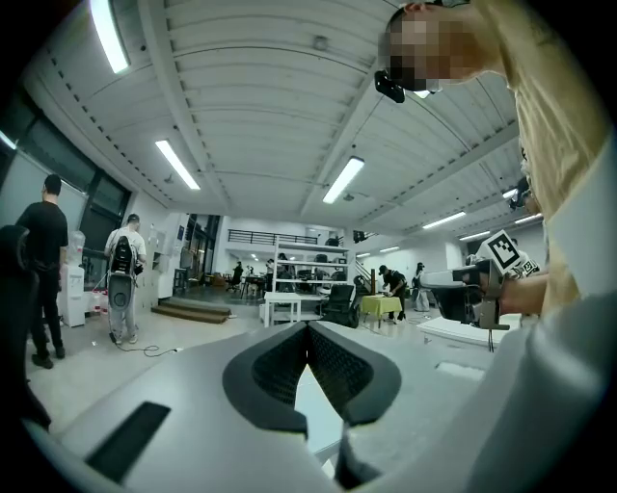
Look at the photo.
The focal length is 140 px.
Question: depth from camera for the point at (281, 219)
Reply in plain English.
Answer: The point at (281, 219) is at a depth of 13.9 feet.

Question: Quick one: depth of the point at (198, 207)? Reply in plain English.
Answer: In camera coordinates, the point at (198, 207) has a depth of 11.6 feet.

Question: If I drew a straight line from the point at (208, 324) to the point at (364, 179), how long would it be? Reply in plain English.
Answer: The real-world distance between the point at (208, 324) and the point at (364, 179) is approximately 14.4 feet.

Question: am i right that the point at (309, 315) is further from camera than the point at (208, 324)
Answer: yep

Question: Need the closer of the point at (426, 169) and the point at (187, 211) to the camera. Reply in plain English.
Answer: Of the point at (426, 169) and the point at (187, 211), the one in front from the camera's view is the point at (426, 169).

Question: Tell me the distance between the point at (309, 315) and the point at (281, 219). Reply in plain English.
Answer: The estimated distance from the point at (281, 219) to the point at (309, 315) is 9.2 feet.

Question: Find the distance between the point at (187, 211) and the point at (198, 207). Reply in plain English.
Answer: As the crow flies, the point at (187, 211) to the point at (198, 207) is 1.2 feet.

